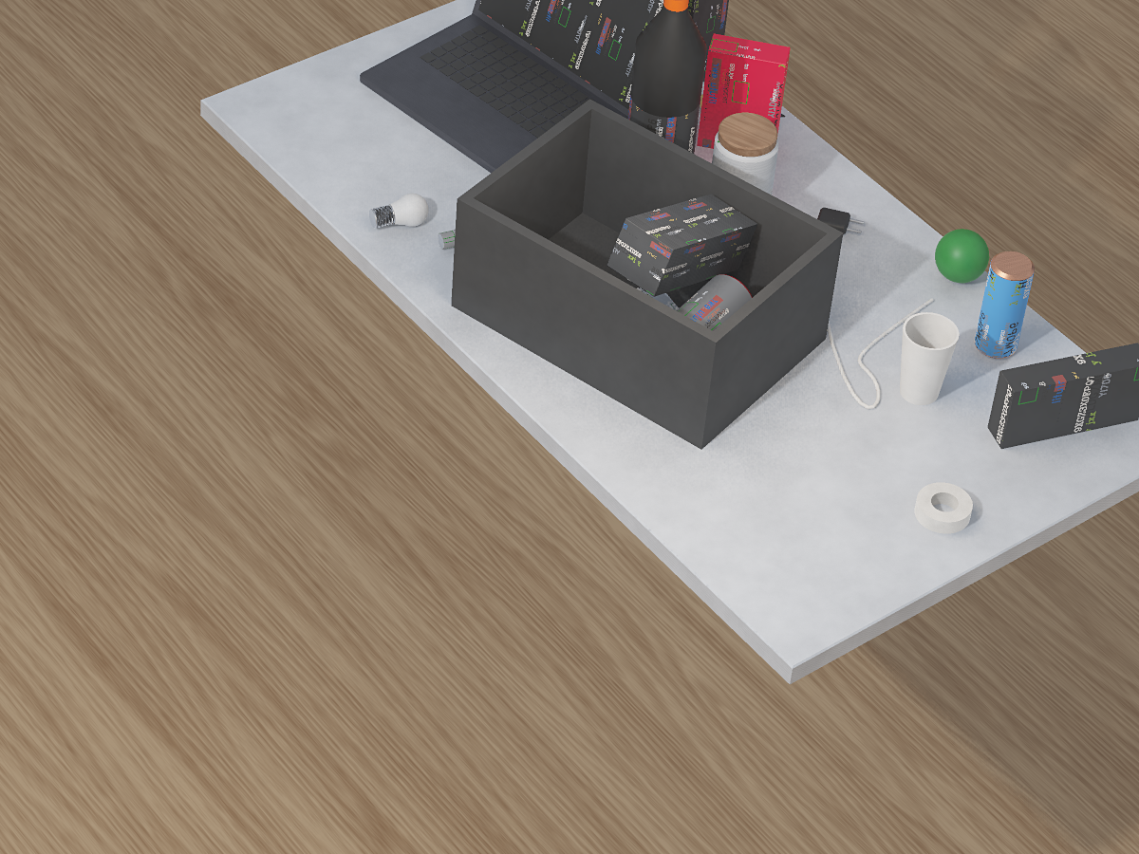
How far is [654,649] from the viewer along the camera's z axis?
4.511 meters

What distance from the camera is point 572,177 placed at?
393.6 cm

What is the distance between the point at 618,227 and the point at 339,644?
0.846m

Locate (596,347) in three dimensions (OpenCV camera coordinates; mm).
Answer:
(32, -94, 3732)

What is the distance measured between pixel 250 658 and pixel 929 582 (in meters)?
1.230

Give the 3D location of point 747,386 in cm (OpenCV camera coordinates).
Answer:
(21.0, -4.8, 373.3)

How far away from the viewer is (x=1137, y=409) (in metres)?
3.782

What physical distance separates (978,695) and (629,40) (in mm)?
1085

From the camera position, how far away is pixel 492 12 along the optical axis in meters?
4.256

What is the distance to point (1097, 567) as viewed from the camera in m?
4.689

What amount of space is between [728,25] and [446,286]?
72.85 inches

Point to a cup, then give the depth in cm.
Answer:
(925, 356), 372.5 cm

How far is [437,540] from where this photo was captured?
15.218ft

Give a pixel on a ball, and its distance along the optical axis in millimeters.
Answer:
(961,255), 3912 millimeters

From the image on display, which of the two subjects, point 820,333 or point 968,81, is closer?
point 820,333

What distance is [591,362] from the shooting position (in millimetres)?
3752

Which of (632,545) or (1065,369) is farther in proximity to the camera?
(632,545)

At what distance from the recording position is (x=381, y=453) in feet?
15.626

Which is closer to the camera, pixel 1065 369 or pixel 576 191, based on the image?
pixel 1065 369
